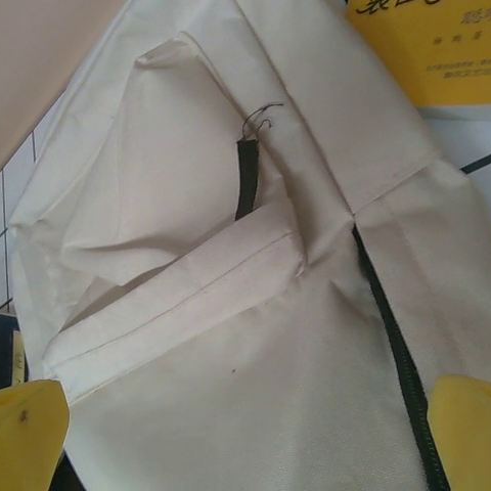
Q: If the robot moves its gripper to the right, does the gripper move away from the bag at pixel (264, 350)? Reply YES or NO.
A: NO
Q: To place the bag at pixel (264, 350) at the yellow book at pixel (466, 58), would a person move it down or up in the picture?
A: Up
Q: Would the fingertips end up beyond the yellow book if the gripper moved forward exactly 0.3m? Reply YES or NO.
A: YES
